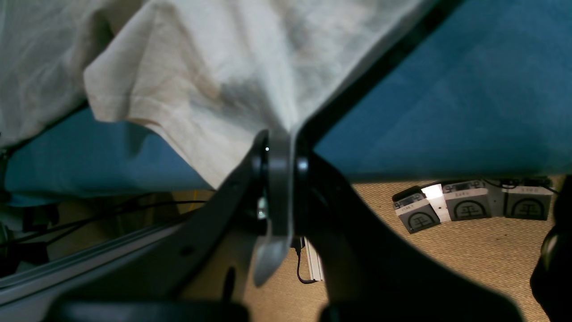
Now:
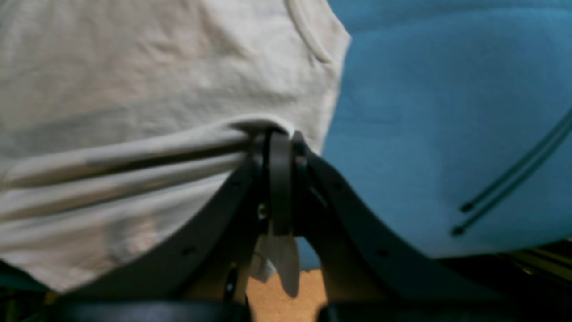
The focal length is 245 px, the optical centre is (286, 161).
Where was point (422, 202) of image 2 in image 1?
out of view
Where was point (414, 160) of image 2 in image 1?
out of view
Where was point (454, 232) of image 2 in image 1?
out of view
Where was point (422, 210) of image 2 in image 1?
out of view
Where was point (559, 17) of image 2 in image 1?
out of view
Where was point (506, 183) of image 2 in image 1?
out of view
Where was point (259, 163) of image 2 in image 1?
on the gripper
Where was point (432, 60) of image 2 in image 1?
out of view
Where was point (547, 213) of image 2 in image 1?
out of view
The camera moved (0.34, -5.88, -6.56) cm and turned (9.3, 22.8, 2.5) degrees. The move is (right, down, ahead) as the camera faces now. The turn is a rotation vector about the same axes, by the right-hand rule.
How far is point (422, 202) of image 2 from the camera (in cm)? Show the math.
Same point in image 1: out of view, so can't triangulate
Depth by eye ≈ 16.9 cm
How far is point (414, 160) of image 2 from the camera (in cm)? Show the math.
Same point in image 1: out of view, so can't triangulate
Depth by eye ≈ 17.0 cm
